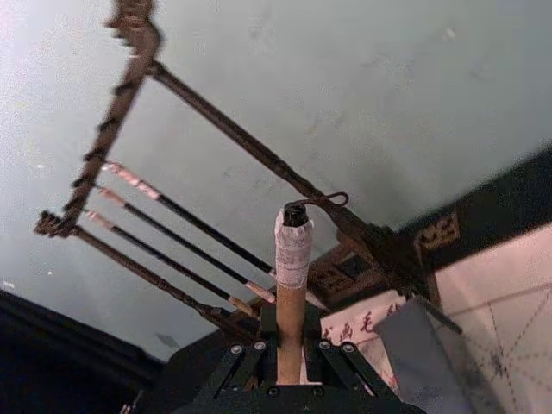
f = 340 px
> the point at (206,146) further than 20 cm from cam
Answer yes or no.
Yes
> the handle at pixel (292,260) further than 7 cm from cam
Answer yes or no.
Yes
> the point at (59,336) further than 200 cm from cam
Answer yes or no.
No
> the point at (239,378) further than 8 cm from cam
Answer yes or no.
Yes
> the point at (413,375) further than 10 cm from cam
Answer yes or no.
Yes
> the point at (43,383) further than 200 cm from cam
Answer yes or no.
No
